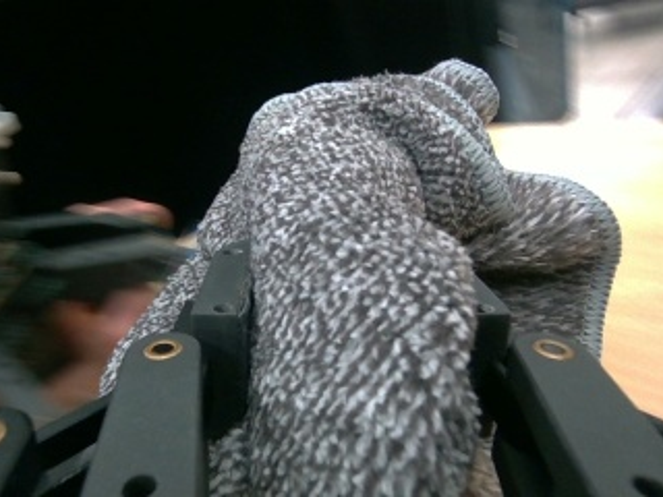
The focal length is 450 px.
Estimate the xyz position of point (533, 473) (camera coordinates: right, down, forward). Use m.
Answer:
(0.029, 0.032, 0.066)

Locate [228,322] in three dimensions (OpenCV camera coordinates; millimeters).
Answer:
(-17, 12, 72)

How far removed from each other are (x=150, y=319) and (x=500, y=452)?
0.08 metres

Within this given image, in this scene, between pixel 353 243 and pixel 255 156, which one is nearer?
pixel 353 243

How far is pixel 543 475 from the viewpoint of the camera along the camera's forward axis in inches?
2.56

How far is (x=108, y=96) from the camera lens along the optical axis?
2.541 feet

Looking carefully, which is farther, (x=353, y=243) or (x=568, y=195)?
(x=568, y=195)

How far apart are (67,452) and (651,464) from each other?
0.08 m

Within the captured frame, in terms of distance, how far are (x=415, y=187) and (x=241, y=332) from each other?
0.152 feet

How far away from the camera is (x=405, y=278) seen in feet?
0.23

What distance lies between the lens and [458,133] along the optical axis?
10.0 centimetres

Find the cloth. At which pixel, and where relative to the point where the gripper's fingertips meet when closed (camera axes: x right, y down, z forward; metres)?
(373, 270), offset (0.007, -0.005, -0.043)

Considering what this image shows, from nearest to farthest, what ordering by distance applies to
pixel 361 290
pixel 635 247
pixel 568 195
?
pixel 361 290, pixel 568 195, pixel 635 247

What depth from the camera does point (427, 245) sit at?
0.07m

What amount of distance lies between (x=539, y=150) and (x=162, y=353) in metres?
0.50

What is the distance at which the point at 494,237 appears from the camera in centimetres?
12.0

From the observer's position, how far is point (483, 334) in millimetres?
76

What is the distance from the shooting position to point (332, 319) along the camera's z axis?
66 millimetres
